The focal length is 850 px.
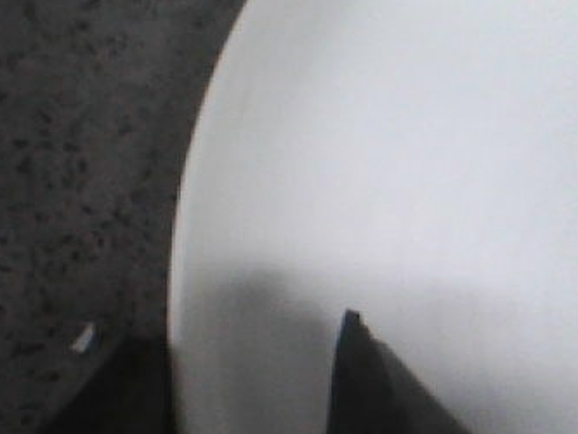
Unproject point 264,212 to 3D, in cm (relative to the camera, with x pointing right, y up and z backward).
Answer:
(-0.4, 0.1, -13.8)

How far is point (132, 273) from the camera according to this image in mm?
135

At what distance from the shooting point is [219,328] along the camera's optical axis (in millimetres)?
131

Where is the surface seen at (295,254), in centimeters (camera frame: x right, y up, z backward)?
(0.1, -0.6, -14.0)

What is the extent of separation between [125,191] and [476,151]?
0.062m

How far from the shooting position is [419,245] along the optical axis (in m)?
0.148

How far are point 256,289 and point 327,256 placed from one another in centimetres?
1.4

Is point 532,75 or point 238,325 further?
point 532,75

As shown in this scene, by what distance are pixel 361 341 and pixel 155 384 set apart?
0.030 meters

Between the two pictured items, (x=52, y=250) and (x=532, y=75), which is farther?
(x=532, y=75)

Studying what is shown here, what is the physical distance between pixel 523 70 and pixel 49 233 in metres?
0.089

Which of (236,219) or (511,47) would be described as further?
(511,47)

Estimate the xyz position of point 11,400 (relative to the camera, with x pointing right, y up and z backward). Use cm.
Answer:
(-4.2, -2.7, -12.7)

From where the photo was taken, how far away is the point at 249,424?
132 millimetres

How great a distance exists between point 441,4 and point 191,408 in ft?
0.271

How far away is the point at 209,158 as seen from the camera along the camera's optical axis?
0.429 ft

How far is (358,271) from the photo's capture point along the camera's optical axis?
143 millimetres

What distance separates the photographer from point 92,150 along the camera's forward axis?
0.135 m

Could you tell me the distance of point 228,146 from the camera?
133 millimetres

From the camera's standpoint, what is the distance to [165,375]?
0.394 feet

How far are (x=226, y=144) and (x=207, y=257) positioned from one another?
0.71 inches
